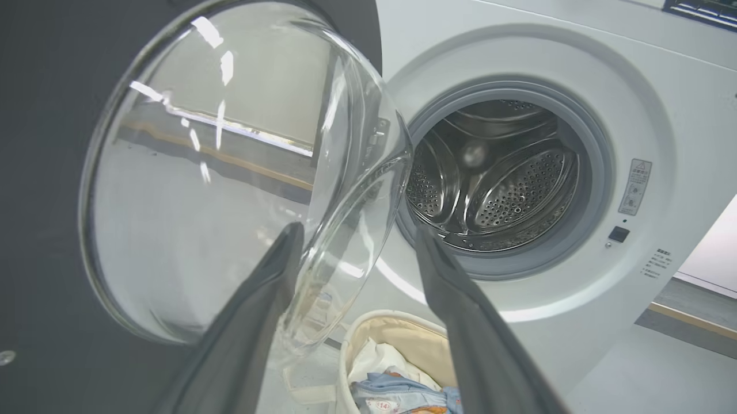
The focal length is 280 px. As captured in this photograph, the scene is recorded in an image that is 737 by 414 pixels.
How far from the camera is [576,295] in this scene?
0.458 m

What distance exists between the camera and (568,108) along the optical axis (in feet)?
1.231

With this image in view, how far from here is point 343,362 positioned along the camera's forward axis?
0.409 metres

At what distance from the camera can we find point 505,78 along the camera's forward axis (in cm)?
38.9

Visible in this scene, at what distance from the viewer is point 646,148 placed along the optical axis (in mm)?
365

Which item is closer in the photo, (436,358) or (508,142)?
(436,358)

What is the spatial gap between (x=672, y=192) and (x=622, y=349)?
86.1cm

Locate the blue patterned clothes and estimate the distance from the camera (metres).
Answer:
(405, 395), 0.398 metres

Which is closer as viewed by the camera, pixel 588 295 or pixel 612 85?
pixel 612 85

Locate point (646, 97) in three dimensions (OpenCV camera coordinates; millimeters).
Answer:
(360, -135, 342)

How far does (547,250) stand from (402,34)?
1.318 ft

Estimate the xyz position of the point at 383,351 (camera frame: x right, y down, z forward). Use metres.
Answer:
(0.039, 0.283, 0.541)

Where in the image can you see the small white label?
(378, 406)

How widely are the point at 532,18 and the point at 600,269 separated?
0.387 metres

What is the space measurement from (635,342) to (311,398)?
1188 mm

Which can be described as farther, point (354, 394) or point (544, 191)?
point (544, 191)

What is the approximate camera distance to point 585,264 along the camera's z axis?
0.444 metres

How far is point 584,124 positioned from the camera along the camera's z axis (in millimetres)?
377

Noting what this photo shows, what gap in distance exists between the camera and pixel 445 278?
0.080 m
